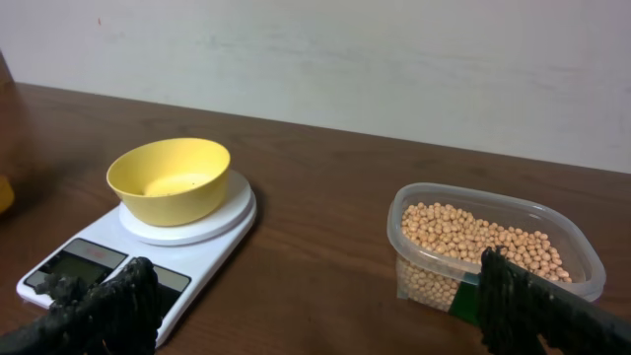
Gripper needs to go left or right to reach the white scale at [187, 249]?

Left.

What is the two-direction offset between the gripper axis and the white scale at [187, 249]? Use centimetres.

12.1 cm to the left / 12.1 cm down.

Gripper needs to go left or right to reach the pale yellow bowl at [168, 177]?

Left.

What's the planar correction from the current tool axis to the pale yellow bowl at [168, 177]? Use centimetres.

16.8 cm to the left / 8.4 cm down.

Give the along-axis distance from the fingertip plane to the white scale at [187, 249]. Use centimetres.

17.7 cm.

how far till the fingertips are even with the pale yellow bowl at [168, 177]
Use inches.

10.3 in.

